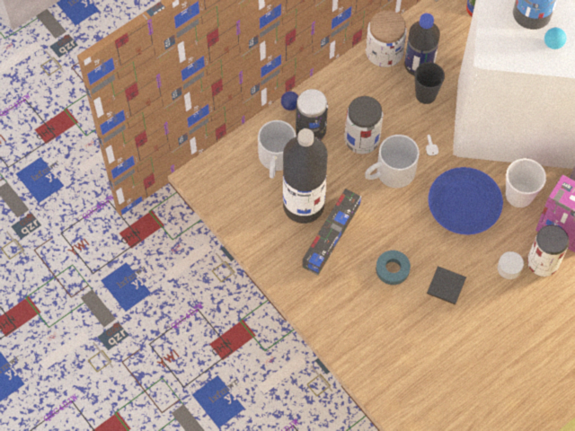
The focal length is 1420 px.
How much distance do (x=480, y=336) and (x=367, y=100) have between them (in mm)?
540

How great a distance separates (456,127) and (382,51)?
23.9 centimetres

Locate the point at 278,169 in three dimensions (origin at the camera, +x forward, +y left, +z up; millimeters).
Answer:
(3027, 18, 99)

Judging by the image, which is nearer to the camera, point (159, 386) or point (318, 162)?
point (318, 162)

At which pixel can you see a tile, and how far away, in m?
(446,285), 2.914 m

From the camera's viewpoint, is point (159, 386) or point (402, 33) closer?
point (402, 33)

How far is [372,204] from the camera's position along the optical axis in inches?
118.12

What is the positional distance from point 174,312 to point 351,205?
828mm

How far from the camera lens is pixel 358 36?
3860 millimetres

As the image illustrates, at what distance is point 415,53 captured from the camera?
3.048m

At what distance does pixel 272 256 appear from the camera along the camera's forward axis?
295.0 cm

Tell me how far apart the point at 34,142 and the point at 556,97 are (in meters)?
1.590

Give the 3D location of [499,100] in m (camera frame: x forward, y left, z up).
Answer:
(2.810, -0.418, 0.228)

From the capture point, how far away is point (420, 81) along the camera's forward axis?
309.0cm

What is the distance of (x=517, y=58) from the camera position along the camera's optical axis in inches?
107.06

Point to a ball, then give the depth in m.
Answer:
[289, 101], 3.058 m

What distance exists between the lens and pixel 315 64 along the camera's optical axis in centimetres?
381.0

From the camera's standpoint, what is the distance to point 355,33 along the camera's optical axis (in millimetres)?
3830
